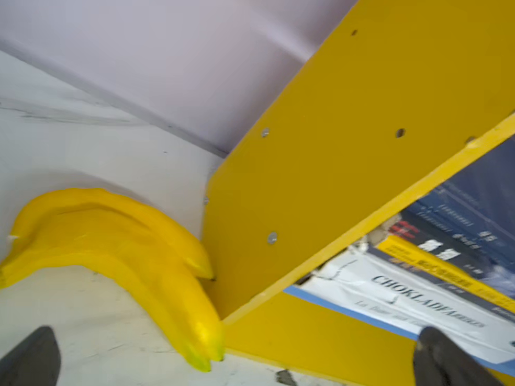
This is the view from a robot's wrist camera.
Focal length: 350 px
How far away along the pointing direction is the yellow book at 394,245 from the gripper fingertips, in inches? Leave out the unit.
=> 4.3
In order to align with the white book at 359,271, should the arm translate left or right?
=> right
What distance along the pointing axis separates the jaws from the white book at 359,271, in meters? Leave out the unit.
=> 0.129
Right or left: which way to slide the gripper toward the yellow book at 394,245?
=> right
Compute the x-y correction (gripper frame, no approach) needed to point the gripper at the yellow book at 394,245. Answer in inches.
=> 3.8 right; 2.5 down
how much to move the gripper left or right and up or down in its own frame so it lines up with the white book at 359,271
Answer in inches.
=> 3.4 right; 4.0 down
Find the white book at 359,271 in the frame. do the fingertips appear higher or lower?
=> lower
